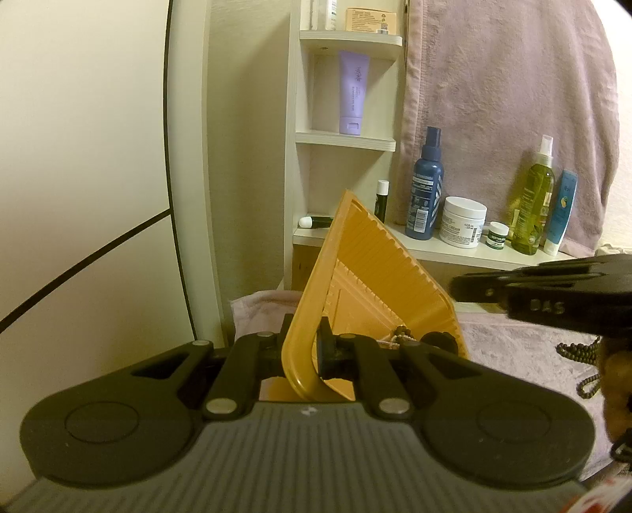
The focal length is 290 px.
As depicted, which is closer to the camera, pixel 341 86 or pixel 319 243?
pixel 341 86

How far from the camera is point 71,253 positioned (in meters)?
0.248

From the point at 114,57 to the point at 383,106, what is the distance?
0.367m

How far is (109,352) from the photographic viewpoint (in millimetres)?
310

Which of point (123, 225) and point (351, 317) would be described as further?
point (123, 225)

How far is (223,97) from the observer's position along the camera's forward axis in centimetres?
39.1

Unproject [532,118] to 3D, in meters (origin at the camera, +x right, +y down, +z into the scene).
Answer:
(0.324, -0.195, 0.298)

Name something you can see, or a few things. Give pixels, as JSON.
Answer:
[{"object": "dark beaded necklace", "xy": [582, 354]}]

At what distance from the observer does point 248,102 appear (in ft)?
1.290

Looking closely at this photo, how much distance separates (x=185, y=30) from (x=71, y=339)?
449mm

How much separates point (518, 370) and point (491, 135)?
0.314 metres

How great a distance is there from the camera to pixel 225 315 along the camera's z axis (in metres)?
0.549

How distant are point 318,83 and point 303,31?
0.099 meters

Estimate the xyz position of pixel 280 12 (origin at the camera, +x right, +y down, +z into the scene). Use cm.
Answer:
(-4.3, -35.1, 32.0)

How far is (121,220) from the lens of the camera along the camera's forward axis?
0.327 metres

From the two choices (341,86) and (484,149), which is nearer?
(341,86)

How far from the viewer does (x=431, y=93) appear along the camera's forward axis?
12.78 inches

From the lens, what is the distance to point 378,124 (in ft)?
1.223
